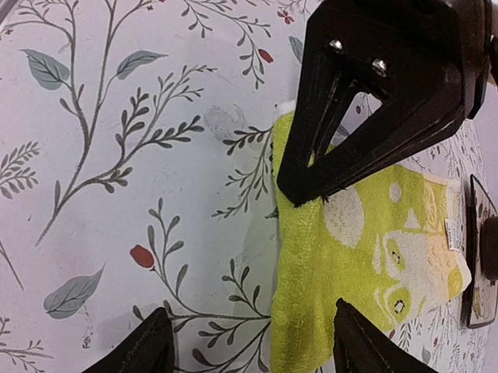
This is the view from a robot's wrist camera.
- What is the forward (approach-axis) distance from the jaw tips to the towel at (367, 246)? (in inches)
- approx. 1.9 in
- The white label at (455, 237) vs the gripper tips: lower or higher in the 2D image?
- higher
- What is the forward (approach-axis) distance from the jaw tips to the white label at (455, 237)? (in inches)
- approx. 4.0 in
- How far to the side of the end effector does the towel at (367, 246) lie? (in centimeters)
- 6.7 cm right
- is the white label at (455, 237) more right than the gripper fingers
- yes
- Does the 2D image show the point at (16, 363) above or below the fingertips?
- below
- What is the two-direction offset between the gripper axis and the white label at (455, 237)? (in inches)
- 8.0 in right, 1.9 in down
